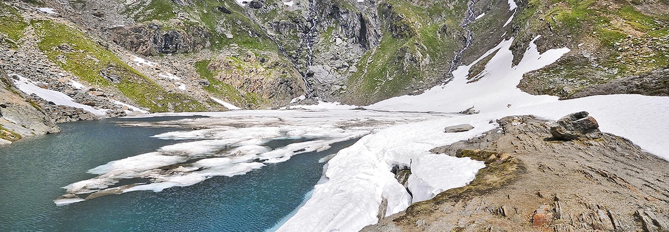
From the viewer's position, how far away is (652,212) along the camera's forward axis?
943cm

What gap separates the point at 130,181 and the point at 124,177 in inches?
67.9

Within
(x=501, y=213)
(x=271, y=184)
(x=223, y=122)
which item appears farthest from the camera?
(x=223, y=122)

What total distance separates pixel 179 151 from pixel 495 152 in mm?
32009

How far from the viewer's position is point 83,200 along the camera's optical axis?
1978 cm

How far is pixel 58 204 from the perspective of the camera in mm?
19078

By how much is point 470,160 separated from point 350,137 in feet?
93.6

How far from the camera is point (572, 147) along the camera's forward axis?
66.8 ft

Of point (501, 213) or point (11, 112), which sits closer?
point (501, 213)

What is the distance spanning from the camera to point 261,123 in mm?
65062

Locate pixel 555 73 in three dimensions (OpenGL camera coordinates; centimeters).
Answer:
(5531, 1073, -7456)

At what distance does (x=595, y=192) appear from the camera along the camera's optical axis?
1193cm

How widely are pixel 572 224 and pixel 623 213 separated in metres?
1.97

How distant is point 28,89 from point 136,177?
75.8 m

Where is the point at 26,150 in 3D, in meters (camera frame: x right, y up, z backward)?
(-34.68, -3.83, -33.56)

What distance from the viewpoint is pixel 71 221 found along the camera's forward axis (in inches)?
668

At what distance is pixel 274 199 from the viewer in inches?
832

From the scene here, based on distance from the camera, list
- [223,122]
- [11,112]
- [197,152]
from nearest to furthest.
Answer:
[197,152] → [11,112] → [223,122]

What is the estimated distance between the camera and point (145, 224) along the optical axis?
1703cm

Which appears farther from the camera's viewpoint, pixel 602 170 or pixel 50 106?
pixel 50 106

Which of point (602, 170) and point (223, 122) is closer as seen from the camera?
point (602, 170)

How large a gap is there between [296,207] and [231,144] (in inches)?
888

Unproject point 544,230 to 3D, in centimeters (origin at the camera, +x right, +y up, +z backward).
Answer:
(650, -354, -924)
